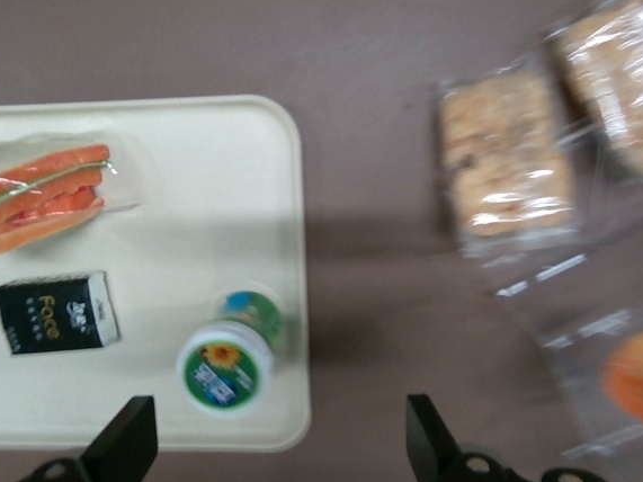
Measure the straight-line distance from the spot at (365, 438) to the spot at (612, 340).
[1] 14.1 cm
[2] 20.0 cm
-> 2
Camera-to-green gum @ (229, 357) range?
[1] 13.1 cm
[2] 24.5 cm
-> 2
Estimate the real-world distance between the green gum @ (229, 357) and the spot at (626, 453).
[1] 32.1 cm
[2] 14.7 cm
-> 1
